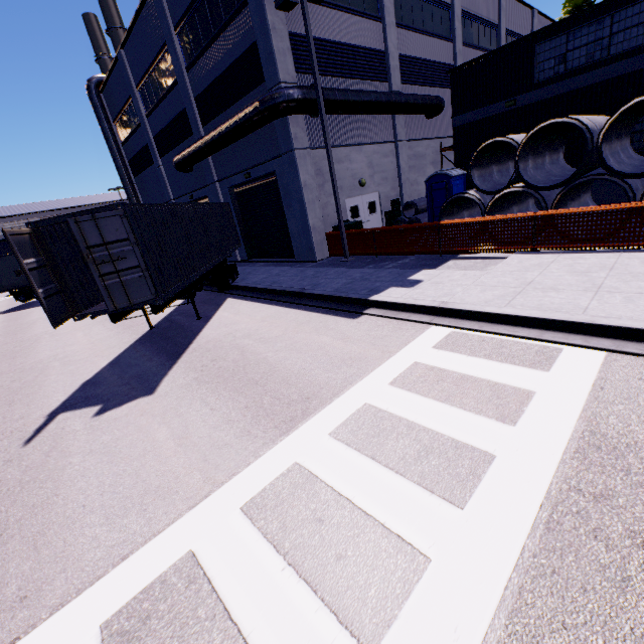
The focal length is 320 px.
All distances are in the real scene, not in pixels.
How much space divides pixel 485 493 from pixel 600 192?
703 inches

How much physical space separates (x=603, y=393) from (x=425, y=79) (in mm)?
23173

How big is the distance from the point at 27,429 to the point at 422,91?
2491 cm

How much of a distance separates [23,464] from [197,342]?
4.34 metres

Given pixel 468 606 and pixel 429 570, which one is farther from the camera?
pixel 429 570

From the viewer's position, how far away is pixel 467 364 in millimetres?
5340

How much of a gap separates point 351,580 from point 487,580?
1078mm

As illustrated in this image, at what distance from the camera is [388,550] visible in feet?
9.44

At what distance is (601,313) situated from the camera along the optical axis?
5504 mm

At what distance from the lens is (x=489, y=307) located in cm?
658

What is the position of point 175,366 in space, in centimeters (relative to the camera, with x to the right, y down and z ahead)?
(-349, 107, 768)

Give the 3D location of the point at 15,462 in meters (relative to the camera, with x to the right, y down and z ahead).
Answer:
(-5.05, 2.31, 5.30)

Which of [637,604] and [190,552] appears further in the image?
[190,552]

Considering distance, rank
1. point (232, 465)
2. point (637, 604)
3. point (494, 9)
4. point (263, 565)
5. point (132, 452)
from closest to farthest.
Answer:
point (637, 604), point (263, 565), point (232, 465), point (132, 452), point (494, 9)

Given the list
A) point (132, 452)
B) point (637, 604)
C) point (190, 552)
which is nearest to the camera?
point (637, 604)

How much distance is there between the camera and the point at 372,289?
9430 millimetres

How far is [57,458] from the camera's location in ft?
17.0

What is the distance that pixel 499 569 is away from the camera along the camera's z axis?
8.47 ft

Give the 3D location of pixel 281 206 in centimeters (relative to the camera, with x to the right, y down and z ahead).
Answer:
(-218, -617, 1723)

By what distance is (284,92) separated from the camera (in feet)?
41.2

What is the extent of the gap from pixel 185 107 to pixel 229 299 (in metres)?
14.2

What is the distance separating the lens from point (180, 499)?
3.89m

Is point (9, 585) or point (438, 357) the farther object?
point (438, 357)
